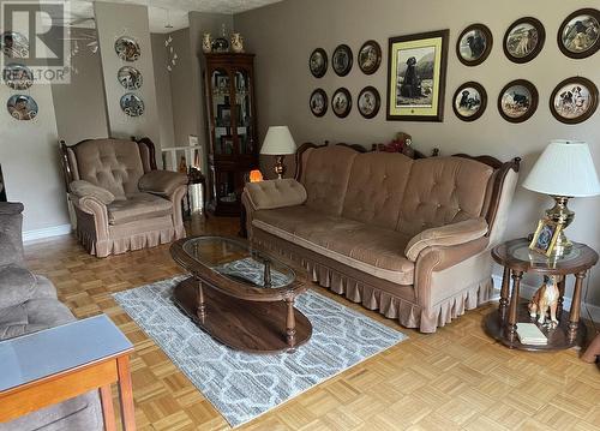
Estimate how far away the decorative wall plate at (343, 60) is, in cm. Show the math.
Edge pixels: (342, 43), (342, 76)
Actual size ≈ 31.9 cm
Apparent size = 76 − 43 = 33 px
Focal length ≈ 440 px
Depth = focal length × actual size ÷ apparent size = 440 × 31.9 ÷ 33 = 425.3 cm
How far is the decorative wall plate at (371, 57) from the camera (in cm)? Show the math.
Edge pixels: (369, 40), (369, 75)
Actual size ≈ 31.6 cm
Apparent size = 75 − 40 = 35 px
Depth = focal length × actual size ÷ apparent size = 440 × 31.6 ÷ 35 = 397.3 cm
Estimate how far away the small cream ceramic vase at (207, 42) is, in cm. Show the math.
Edge pixels: (207, 32), (206, 53)
Actual size ≈ 24.4 cm
Apparent size = √((207 − 206)² + (53 − 32)²) = 21 px
Depth = focal length × actual size ÷ apparent size = 440 × 24.4 ÷ 21 = 511.2 cm
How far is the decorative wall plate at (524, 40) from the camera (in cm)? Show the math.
Edge pixels: (524, 17), (524, 63)
Actual size ≈ 30.6 cm
Apparent size = 63 − 17 = 46 px
Depth = focal length × actual size ÷ apparent size = 440 × 30.6 ÷ 46 = 292.7 cm
